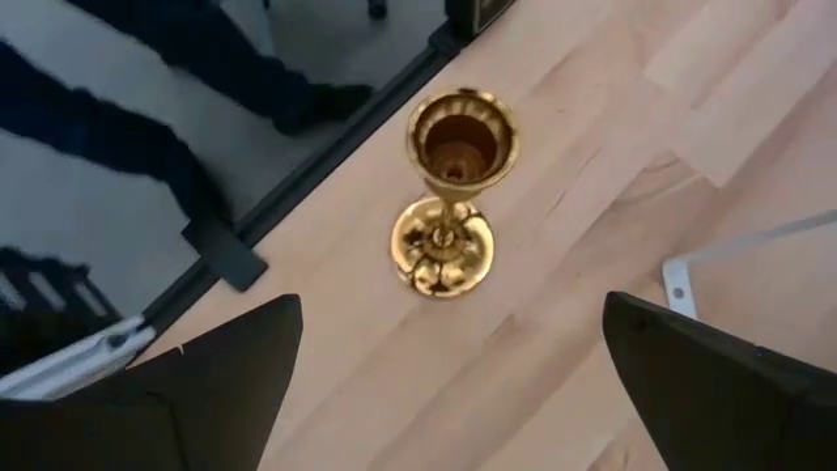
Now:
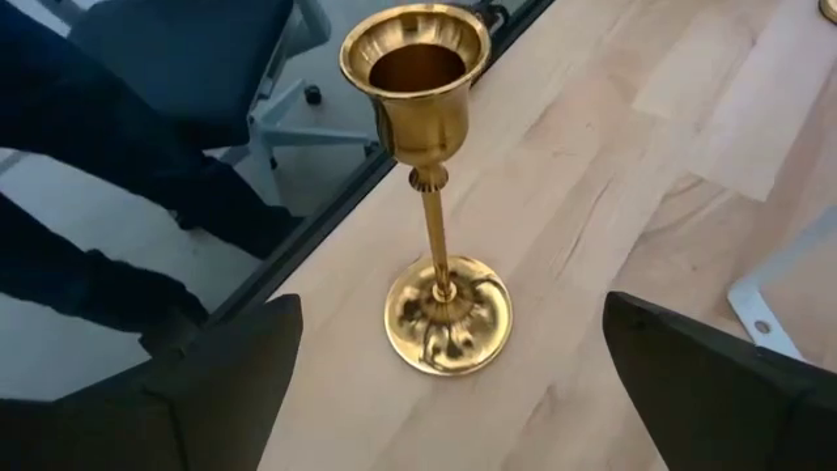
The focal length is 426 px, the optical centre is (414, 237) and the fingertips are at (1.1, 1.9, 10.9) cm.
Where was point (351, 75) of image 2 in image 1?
[413, 147]
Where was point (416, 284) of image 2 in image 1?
[423, 219]
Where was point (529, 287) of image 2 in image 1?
[510, 234]
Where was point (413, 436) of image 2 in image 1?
[402, 337]
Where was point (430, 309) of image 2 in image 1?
[428, 245]
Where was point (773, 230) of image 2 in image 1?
[718, 215]
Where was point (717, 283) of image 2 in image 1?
[658, 253]
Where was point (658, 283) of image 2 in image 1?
[613, 246]
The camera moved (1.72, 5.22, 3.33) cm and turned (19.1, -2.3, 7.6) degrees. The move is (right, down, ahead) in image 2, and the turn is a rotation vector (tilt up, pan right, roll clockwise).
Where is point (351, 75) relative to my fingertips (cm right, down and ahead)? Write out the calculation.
In image 1: (413, 147)
Lens distortion: small
Without the rotation = (413, 147) rotated by (-19.1, 2.3, -7.6) degrees = (428, 290)
Disparity in y = 290 - 75 = 215 px
Pixels from centre = 290 - 237 = 53 px
Depth = (focal length * move down - pixels from centre * move ahead) / disparity = (426 * 5.22 - 53 * 3.33) / 215 = (2223.72 - 176.49) / 215 = 2047.23 / 215 = 9.5 cm
Right of the camera = (x - centre x) * depth / focal length = (351 - 414) * 9.5 / 426 = -1.4 cm
Down from the camera = (y - centre y) * depth / focal length = (75 - 237) * 9.5 / 426 = -3.6 cm
Offset = (right, down, depth) - fingertips = (-1.4, -3.6, 9.5) - (1.1, 1.9, 10.9) = (-2.5, -5.5, -1.4) cm
Would the fingertips close on that exact spot? no
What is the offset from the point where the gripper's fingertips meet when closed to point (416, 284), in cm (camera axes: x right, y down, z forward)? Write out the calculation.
In image 1: (423, 219)
Lens distortion: small
Without the rotation = (423, 219) rotated by (-19.1, 2.3, -7.6) degrees = (448, 362)
Disparity in y = 362 - 284 = 78 px
Pixels from centre = 362 - 237 = 125 px
Depth = (focal length * move down - pixels from centre * move ahead) / disparity = (426 * 5.22 - 125 * 3.33) / 78 = (2223.72 - 416.25) / 78 = 1807.47 / 78 = 23.2 cm
Right of the camera = (x - centre x) * depth / focal length = (416 - 414) * 23.2 / 426 = 0.1 cm
Down from the camera = (y - centre y) * depth / focal length = (284 - 237) * 23.2 / 426 = 2.6 cm
Offset = (right, down, depth) - fingertips = (0.1, 2.6, 23.2) - (1.1, 1.9, 10.9) = (-1.0, 0.7, 12.3) cm
Would the fingertips close on that exact spot? no
